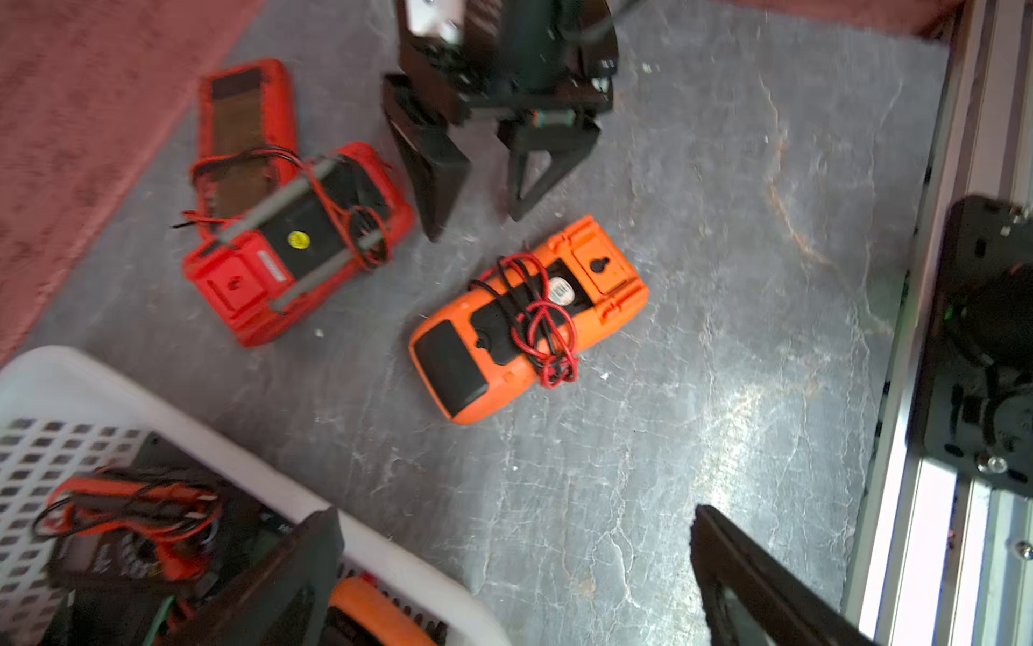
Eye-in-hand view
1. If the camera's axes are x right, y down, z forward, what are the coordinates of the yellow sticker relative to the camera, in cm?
-16.3, -5.7, 27.8
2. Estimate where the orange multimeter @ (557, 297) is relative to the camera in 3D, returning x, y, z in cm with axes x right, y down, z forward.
3.2, -1.5, 26.0
